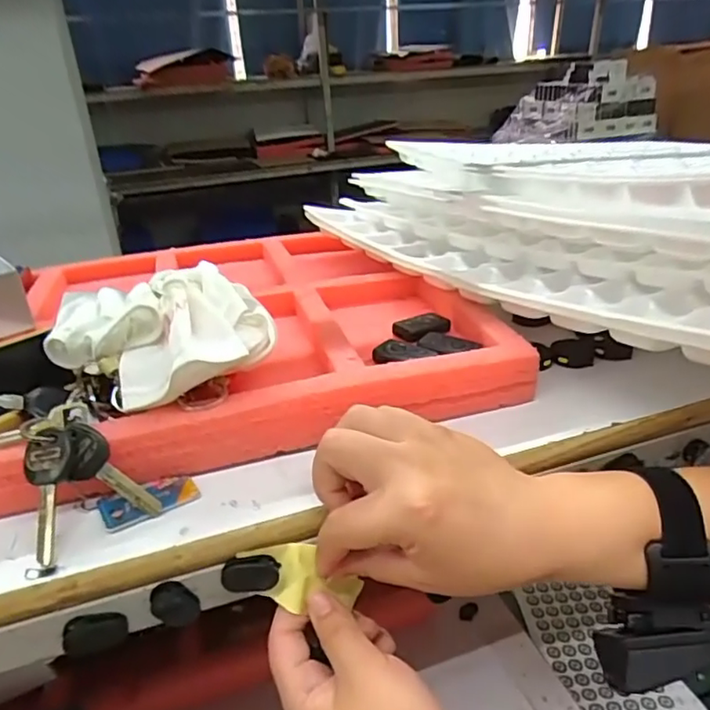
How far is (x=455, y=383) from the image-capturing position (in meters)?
0.36

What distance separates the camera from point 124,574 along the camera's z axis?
11.22 inches

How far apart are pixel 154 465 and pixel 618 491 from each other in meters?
0.25

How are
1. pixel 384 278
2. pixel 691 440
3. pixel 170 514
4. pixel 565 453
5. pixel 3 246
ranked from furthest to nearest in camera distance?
pixel 3 246 > pixel 384 278 > pixel 691 440 > pixel 565 453 > pixel 170 514

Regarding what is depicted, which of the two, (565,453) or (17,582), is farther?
(565,453)

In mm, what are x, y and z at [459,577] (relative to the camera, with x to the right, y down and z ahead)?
(50, 106, 280)

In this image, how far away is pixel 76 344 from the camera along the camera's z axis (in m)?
0.34

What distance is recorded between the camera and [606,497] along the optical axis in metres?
0.30

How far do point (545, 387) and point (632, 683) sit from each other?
0.615 feet

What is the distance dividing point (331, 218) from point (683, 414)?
381 mm

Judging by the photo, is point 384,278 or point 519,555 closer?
point 519,555

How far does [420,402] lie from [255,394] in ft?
0.33

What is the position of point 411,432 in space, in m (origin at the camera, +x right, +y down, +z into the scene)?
(0.029, 0.040, 0.302)

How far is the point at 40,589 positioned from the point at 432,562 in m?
0.18

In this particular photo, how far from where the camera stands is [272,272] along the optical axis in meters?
0.58

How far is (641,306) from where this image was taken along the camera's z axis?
37.8 centimetres

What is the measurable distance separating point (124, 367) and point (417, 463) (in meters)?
0.17

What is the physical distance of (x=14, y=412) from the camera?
324 mm

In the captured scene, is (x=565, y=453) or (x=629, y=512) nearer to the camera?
(x=629, y=512)

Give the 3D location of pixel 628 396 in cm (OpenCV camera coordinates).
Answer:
(18.5, 2.8, 39.6)

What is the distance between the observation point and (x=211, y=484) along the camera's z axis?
0.33 meters

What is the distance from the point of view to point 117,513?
0.31 m

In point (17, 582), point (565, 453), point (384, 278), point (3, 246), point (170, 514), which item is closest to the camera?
point (17, 582)
